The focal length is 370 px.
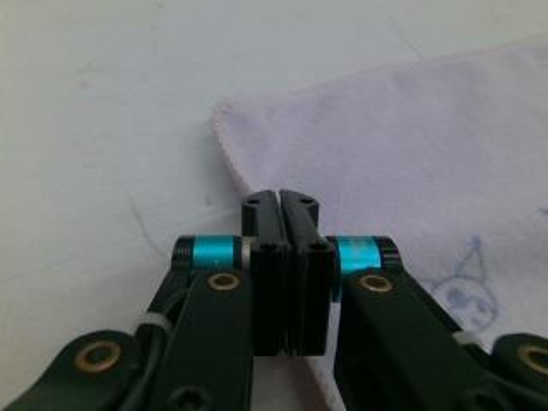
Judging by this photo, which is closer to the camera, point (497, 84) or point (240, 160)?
point (240, 160)

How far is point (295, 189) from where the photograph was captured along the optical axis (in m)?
0.11

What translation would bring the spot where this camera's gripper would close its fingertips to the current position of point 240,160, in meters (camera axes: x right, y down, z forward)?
(-0.010, -0.022, 0.001)

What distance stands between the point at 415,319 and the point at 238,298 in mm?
30

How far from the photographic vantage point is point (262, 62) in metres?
0.16

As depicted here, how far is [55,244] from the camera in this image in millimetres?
103

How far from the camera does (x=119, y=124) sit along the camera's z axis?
0.13 meters

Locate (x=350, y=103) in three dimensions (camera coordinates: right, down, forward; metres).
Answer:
(0.031, -0.042, 0.155)

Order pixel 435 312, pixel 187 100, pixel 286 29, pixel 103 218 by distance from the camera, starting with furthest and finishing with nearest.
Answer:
pixel 286 29
pixel 187 100
pixel 103 218
pixel 435 312

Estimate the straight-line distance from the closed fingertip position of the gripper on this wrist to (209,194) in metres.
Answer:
0.02

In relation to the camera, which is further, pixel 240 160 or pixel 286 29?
pixel 286 29

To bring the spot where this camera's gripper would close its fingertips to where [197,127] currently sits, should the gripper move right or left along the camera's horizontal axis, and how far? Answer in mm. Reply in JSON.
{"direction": "left", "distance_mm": 27}

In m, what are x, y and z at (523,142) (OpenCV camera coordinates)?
(0.100, -0.025, 0.160)

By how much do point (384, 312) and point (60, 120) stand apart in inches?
4.86

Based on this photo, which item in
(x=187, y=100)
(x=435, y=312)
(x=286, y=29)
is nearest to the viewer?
(x=435, y=312)

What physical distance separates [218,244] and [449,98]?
13.5 centimetres

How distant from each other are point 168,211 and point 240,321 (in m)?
0.06

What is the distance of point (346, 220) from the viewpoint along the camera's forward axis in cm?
11.0

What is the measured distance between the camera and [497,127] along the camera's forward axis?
0.16 metres

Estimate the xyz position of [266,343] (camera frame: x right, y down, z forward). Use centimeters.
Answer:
(-0.2, 2.9, 7.9)

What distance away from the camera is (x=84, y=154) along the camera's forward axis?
4.74 inches

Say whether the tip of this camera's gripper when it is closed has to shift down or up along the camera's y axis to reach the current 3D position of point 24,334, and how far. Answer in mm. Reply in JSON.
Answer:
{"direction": "down", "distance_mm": 26}

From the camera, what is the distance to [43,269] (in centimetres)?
9.8

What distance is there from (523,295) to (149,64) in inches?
6.17

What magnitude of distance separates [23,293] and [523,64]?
23.1cm

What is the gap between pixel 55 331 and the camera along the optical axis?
9.1 centimetres

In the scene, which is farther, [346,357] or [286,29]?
[286,29]
